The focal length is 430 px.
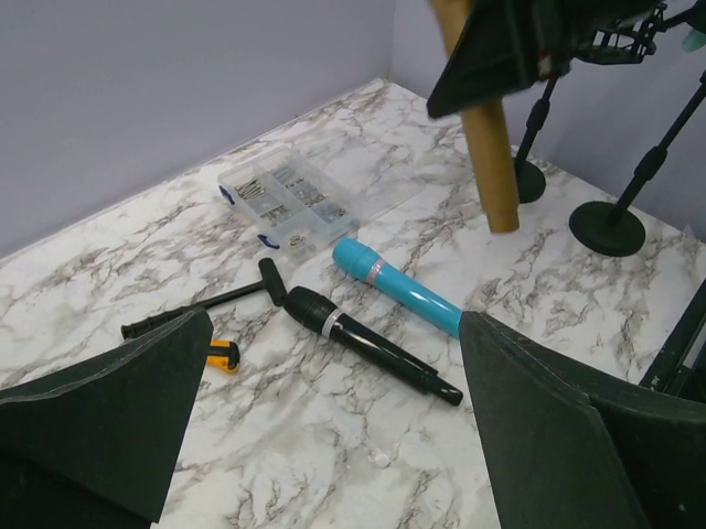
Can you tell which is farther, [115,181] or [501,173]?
[115,181]

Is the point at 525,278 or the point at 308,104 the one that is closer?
the point at 525,278

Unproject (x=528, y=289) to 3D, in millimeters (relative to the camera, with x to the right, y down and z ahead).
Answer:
(239, 27, 595)

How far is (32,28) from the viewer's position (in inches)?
19.21

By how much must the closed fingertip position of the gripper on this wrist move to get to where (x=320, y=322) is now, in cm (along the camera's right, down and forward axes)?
(-3.6, 4.4, 36.4)

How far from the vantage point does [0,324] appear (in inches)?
21.04

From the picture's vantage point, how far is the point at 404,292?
550mm

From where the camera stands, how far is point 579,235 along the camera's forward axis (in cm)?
65.7

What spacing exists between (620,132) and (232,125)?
658mm

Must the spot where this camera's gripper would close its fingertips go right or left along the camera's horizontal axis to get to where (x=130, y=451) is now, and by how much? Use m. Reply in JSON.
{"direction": "left", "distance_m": 0.044}

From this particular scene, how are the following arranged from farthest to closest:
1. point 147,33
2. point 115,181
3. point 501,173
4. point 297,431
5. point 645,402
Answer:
point 115,181, point 147,33, point 297,431, point 501,173, point 645,402

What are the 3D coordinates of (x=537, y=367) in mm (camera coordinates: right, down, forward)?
(40, 21, 94)

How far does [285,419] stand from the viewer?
0.472 meters

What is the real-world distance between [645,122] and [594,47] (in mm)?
258

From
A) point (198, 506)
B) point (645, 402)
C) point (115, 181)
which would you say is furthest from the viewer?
point (115, 181)

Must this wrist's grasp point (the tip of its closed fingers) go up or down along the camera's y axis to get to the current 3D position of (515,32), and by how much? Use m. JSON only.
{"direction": "up", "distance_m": 0.167}

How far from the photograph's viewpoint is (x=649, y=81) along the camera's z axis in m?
0.642

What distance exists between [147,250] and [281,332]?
0.245 meters

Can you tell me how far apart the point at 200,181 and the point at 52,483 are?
704 mm

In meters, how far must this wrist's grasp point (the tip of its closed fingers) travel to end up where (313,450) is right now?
0.349

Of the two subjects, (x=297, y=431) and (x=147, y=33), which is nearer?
(x=297, y=431)

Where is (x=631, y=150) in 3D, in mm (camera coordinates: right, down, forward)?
(458, -198, 710)

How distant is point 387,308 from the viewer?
0.569m

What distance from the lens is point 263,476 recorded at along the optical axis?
434 millimetres

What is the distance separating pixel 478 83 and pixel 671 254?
53.2 cm

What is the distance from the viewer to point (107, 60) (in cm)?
56.0

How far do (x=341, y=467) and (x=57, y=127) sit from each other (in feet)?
1.833
